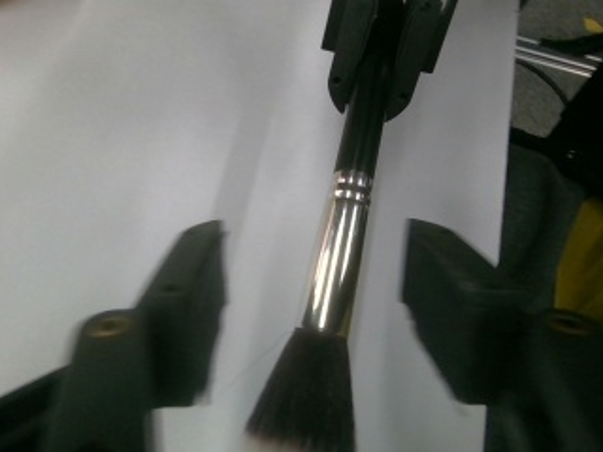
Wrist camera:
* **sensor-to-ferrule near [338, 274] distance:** 0.111 m
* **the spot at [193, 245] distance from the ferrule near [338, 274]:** 0.041 m
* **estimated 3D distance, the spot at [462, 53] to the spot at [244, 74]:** 0.125 m
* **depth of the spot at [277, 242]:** 0.180 m
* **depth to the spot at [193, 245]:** 0.090 m
